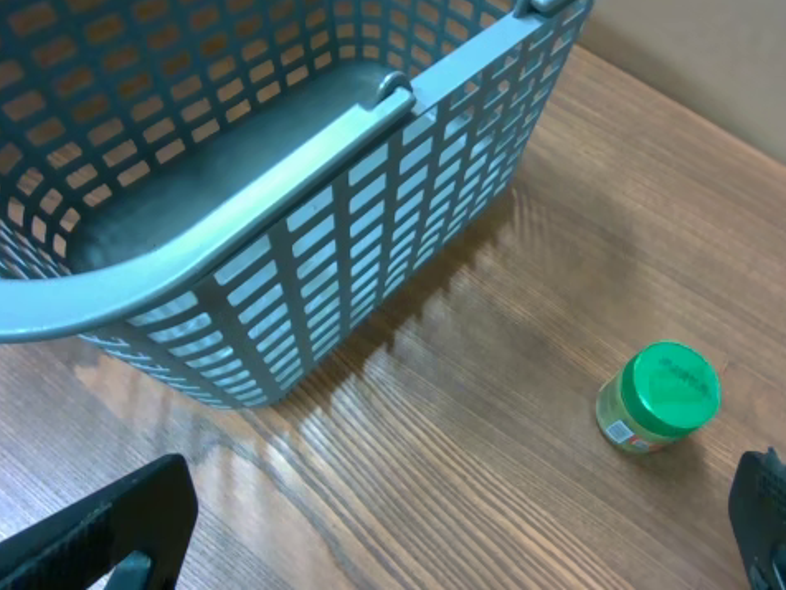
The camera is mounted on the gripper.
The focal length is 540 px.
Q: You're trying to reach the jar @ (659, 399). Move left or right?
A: Right
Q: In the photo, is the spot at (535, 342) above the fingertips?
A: Yes
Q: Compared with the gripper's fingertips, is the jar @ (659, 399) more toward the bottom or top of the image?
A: Top
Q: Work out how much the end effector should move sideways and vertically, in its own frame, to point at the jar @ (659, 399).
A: 136 mm right, then 159 mm down
